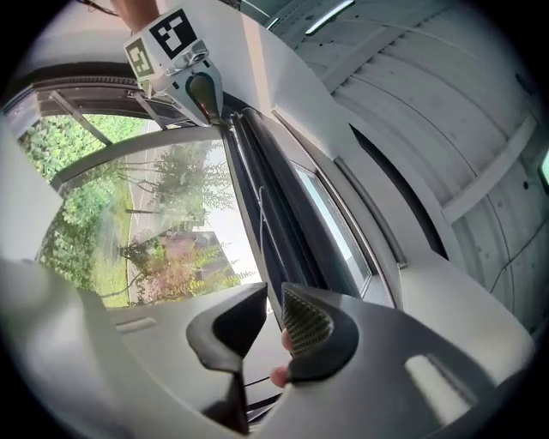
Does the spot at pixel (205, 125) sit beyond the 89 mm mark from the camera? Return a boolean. True
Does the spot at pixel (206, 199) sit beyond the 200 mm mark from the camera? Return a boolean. True
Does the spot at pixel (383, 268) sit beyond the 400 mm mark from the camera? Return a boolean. False
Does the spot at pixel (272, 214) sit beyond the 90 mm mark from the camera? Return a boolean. True
